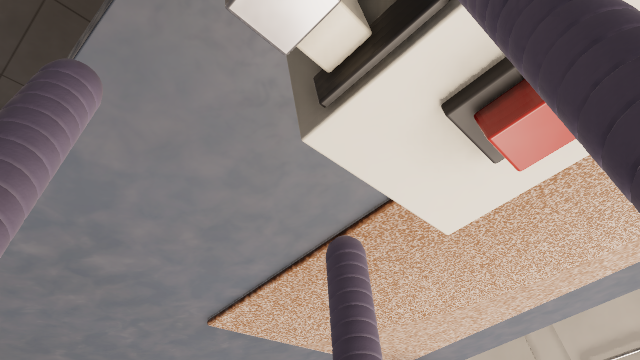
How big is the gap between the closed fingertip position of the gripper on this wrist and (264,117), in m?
0.317

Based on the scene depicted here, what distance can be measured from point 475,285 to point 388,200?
35.6cm

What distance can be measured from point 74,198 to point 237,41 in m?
0.285

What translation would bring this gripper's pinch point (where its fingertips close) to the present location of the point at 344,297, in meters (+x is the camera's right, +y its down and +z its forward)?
(0.016, 0.064, 0.013)

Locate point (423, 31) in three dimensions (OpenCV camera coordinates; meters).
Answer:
(0.048, -0.068, 0.192)

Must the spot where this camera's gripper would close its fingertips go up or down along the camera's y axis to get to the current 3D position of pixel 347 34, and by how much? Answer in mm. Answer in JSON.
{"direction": "up", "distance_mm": 50}

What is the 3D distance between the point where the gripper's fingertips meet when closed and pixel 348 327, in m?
0.074

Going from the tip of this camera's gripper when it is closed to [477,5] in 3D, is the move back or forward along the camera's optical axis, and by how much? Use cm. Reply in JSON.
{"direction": "back", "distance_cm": 5.4}

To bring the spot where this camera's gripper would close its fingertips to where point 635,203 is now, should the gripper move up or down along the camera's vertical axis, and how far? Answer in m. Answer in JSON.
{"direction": "down", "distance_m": 0.024}

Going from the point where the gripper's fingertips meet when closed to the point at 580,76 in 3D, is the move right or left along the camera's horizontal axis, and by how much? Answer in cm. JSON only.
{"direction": "right", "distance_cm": 4.2}

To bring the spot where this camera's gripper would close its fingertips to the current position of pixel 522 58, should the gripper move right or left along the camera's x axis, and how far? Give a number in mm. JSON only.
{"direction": "right", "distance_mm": 41}

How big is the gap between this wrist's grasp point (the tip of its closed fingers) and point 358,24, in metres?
0.088

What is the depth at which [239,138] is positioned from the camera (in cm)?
46.5

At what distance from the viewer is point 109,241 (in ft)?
1.852

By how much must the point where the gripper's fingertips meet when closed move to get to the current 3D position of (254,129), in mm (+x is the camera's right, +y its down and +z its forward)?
(-64, -34, 320)

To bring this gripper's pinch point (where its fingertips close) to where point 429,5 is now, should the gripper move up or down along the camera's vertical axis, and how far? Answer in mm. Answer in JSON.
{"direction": "up", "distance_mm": 58}

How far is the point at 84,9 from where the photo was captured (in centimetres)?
106.7

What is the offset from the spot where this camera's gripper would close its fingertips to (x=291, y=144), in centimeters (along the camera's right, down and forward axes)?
(-2.5, -2.0, 34.4)

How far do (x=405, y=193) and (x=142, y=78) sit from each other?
10.74 inches

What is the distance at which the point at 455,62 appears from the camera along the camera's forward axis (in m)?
0.204
